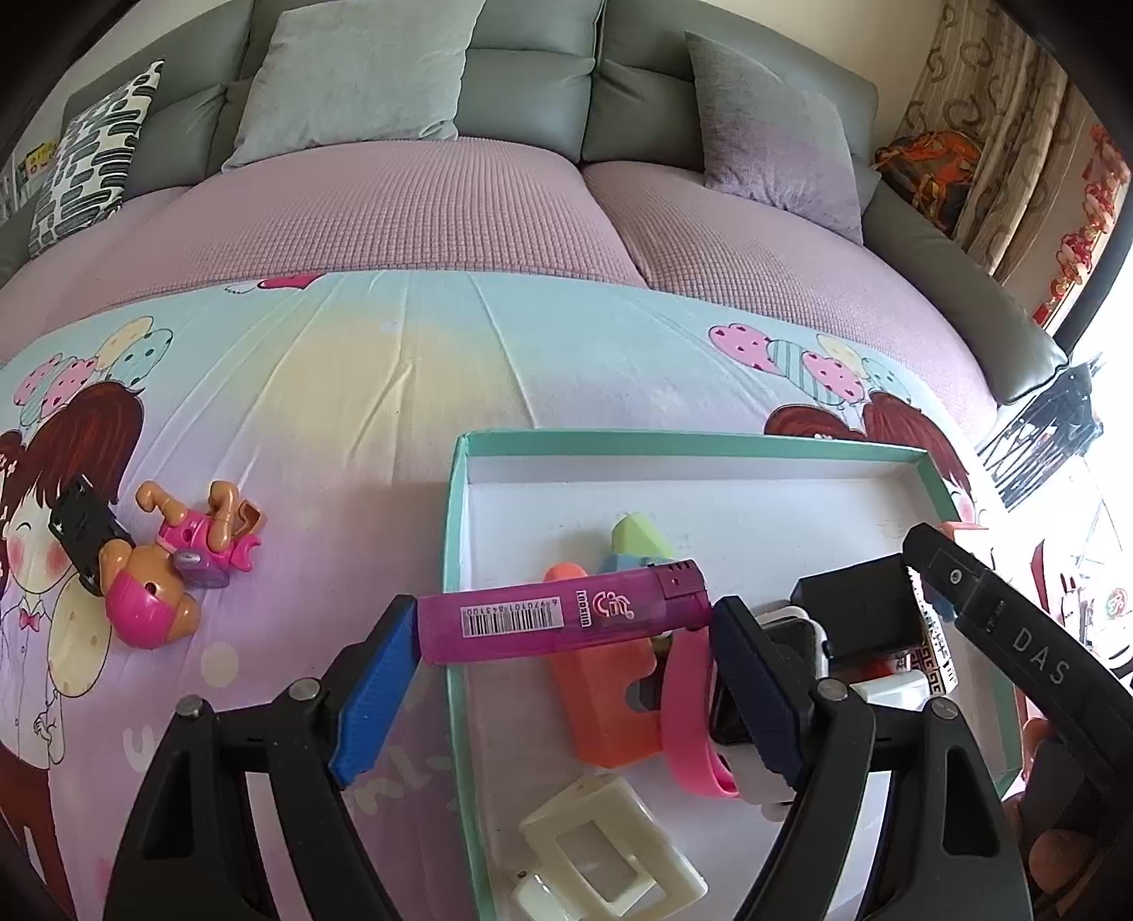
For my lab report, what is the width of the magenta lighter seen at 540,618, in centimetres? 1.8 cm.
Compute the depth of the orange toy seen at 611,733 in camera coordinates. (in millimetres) 114 mm.
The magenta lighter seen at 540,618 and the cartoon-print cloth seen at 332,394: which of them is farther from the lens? The cartoon-print cloth.
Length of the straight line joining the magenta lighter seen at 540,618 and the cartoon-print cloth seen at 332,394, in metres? 0.155 m.
